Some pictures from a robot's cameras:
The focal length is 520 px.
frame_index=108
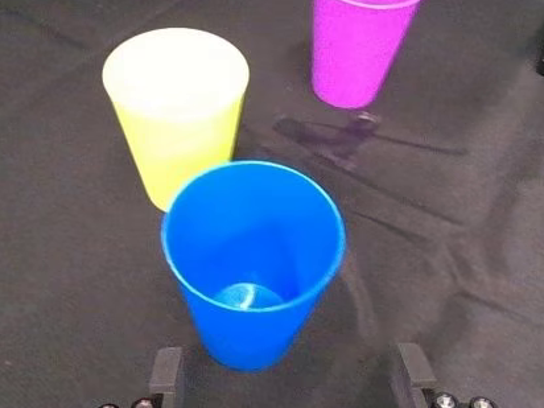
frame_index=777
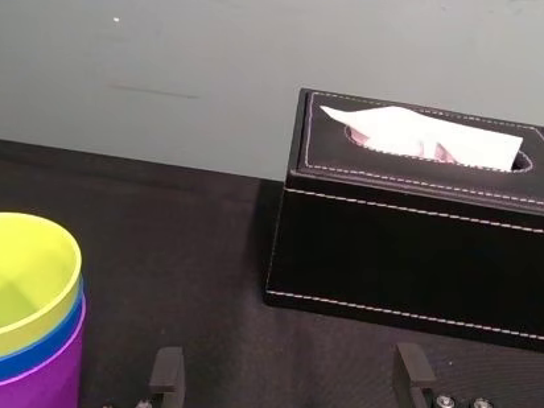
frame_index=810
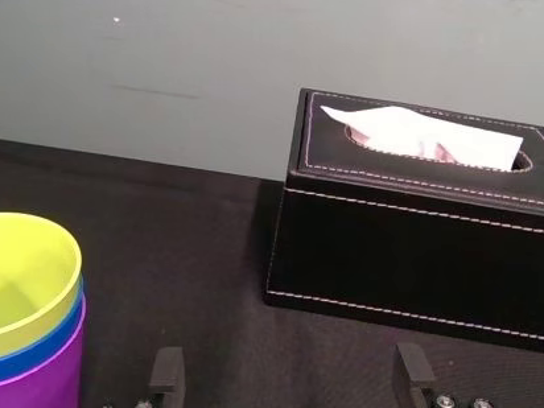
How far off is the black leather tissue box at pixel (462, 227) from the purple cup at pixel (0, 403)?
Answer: Roughly 22.5 centimetres.
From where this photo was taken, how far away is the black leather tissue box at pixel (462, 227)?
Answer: 27.7 centimetres.
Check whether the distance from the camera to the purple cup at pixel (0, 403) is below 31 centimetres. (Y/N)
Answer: Y
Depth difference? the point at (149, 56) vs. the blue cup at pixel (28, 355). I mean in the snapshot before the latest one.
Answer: 49.9 centimetres behind.
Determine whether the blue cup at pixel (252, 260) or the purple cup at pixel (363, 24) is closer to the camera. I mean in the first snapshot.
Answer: Pretty sure it's the blue cup.
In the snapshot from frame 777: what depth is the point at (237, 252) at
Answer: It's roughly 36.1 centimetres from the lens.
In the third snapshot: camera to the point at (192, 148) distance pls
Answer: The depth is 73.0 centimetres.
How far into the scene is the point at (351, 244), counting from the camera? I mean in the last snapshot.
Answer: The point at (351, 244) sits about 29.0 centimetres away.
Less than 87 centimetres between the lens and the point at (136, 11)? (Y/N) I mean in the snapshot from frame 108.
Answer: Y
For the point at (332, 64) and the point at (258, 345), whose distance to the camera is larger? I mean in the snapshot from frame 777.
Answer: Looks like the point at (332, 64).
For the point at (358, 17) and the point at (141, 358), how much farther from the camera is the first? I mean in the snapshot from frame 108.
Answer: Roughly 4.7 centimetres farther from the camera.
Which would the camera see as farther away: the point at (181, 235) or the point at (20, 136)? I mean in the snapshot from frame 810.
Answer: My answer is the point at (20, 136).
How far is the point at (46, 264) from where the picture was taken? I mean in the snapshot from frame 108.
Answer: 26.0 centimetres.
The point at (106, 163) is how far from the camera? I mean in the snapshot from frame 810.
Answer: It's about 43.3 centimetres away.
